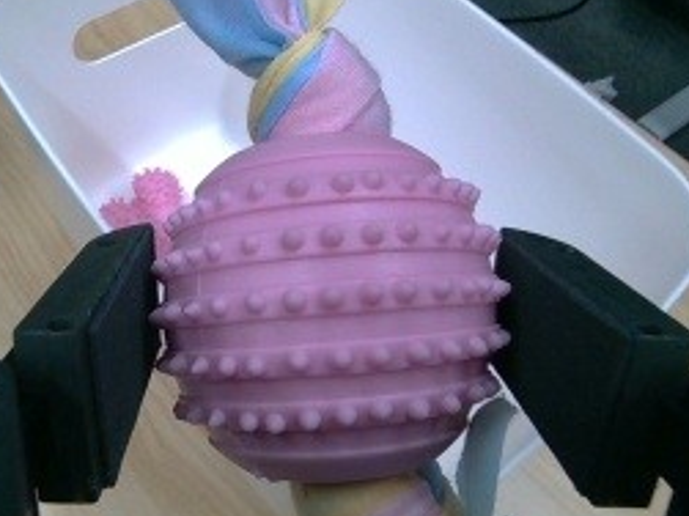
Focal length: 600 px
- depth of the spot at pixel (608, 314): 3.1 inches
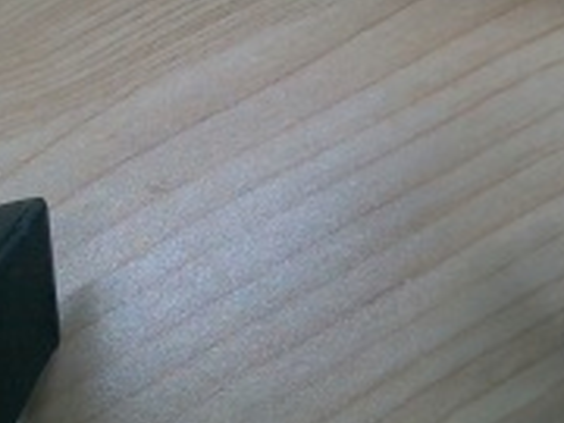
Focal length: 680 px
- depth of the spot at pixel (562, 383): 4.0 inches
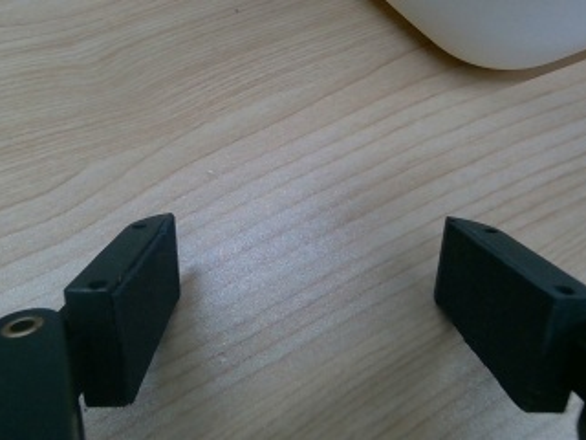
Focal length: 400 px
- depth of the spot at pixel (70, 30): 6.0 inches
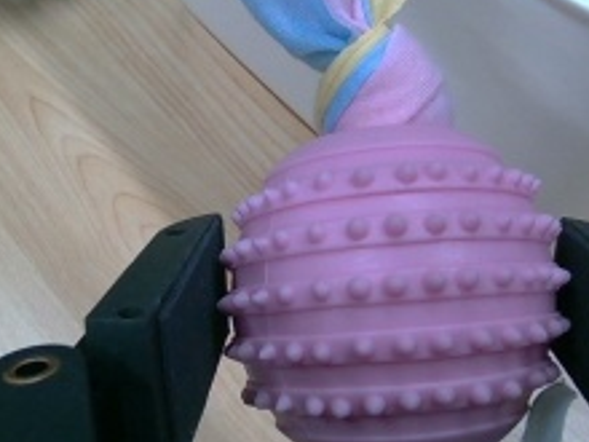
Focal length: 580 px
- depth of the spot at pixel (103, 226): 10.5 inches
